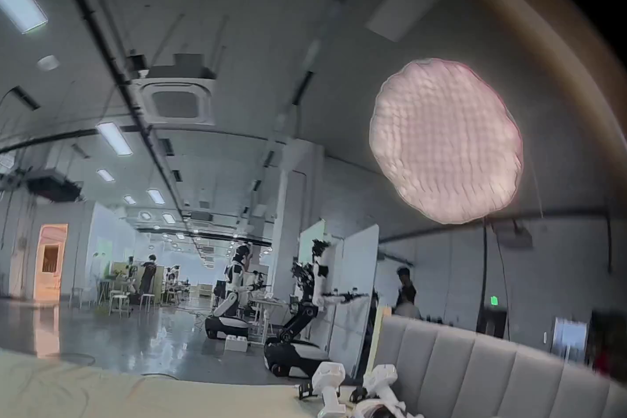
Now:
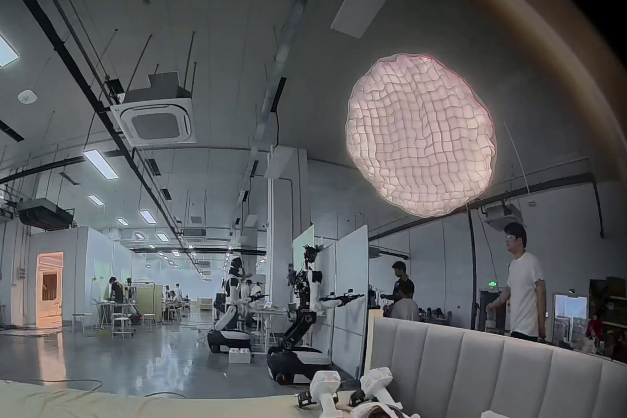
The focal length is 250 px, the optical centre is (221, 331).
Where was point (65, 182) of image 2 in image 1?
[76, 154]
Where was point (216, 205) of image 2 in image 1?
[226, 192]
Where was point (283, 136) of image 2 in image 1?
[303, 128]
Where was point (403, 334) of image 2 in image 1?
[412, 334]
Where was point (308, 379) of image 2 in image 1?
[305, 372]
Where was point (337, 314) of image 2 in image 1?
[338, 311]
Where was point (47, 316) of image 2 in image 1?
[46, 288]
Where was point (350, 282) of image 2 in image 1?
[355, 281]
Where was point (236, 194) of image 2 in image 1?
[248, 182]
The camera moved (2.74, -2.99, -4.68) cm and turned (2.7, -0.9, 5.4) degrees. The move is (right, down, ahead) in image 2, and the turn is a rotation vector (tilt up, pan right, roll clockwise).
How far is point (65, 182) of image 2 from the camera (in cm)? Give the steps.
Match in image 1: (76, 154)
Lens distortion: too large to triangulate
Estimated depth: about 523.8 cm
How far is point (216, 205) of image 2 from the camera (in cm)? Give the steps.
Match in image 1: (226, 192)
Lens distortion: too large to triangulate
Estimated depth: about 736.0 cm
